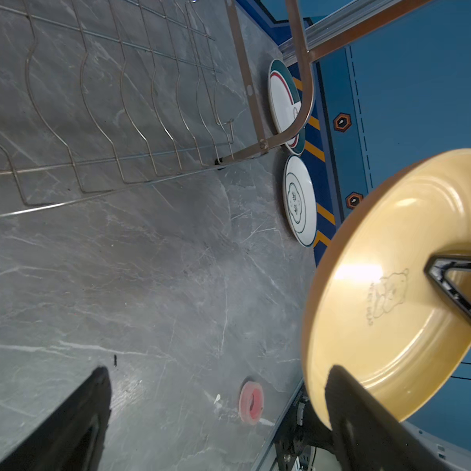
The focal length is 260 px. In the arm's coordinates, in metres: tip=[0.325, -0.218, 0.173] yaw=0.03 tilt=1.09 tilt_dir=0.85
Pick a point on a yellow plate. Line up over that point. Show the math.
Yellow plate: pixel (380, 324)
Going straight down, the gripper lands at: (38, 344)
Error right in the picture ≈ 0.161 m
Error up in the picture ≈ 0.010 m
Picture right, in the arm's axes = (cos(yaw), sin(yaw)) = (cos(0.03), sin(0.03)) = (1.000, 0.030)
Picture up, in the arm's axes = (-sin(yaw), cos(yaw)) = (-0.030, 1.000)
Move = error right · picture right + error up · picture up = 0.161 · (1.000, 0.030) + 0.010 · (-0.030, 1.000) = (0.161, 0.015) m
Goal = tip + move = (0.325, -0.218) + (0.161, 0.015) = (0.486, -0.203) m
Length of the move = √(0.161² + 0.015²) = 0.162 m
Already lined up (within 0.02 m)? 0.162 ≥ 0.02, so no
